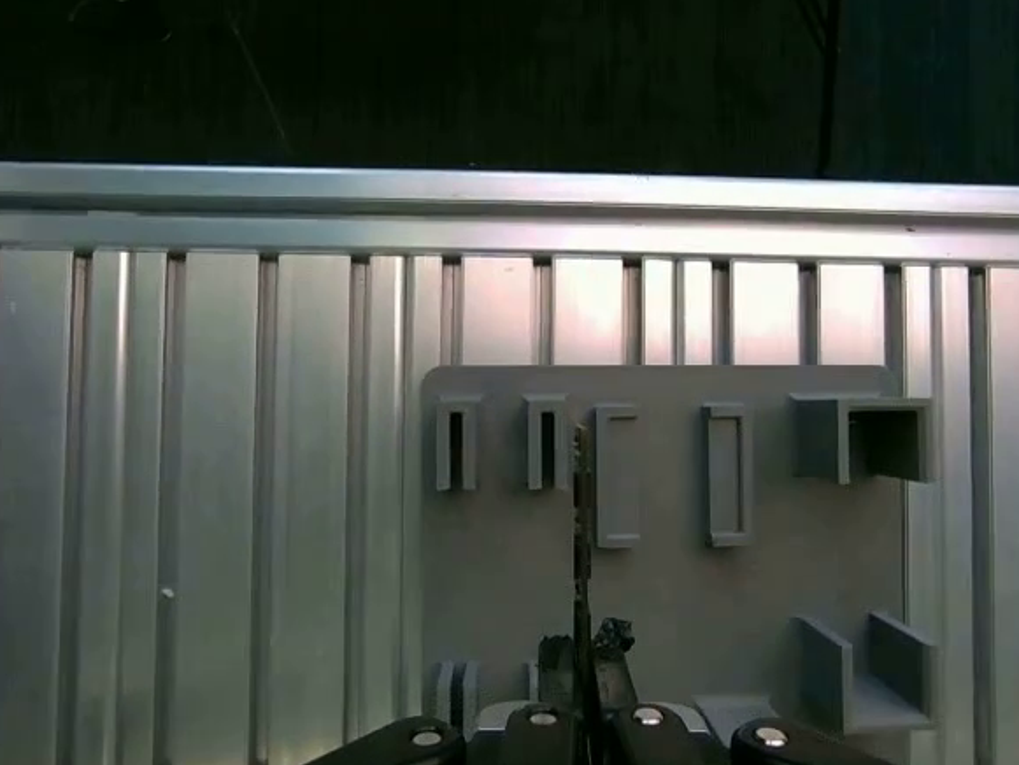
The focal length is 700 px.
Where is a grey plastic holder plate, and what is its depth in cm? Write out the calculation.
Location: (721, 548)
Endpoints: (423, 536), (902, 536)
Size in the image = 902 - 423 = 479 px
True size: about 20.7 cm
Depth = focal length * true size / size in the image = 700 * 20.7 / 479 = 30.3 cm
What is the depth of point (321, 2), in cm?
110.4
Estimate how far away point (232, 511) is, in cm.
29.2
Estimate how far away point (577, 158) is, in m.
1.106
